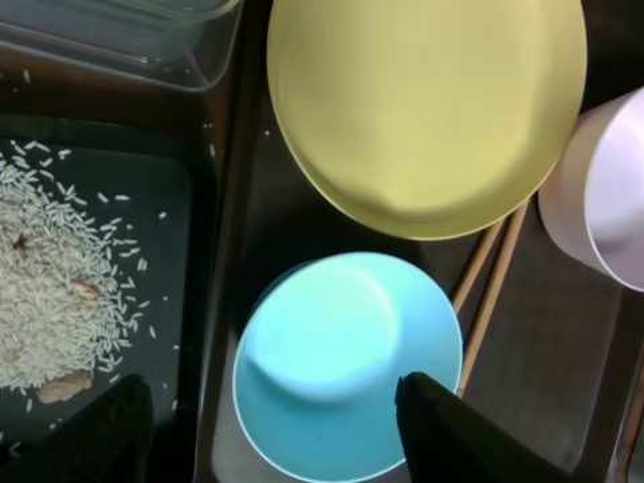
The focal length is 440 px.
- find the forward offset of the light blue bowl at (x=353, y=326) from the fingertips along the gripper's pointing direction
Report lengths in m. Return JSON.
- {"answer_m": 0.140}
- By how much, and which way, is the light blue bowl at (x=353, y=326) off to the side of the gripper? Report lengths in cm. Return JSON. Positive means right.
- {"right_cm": 4.9}
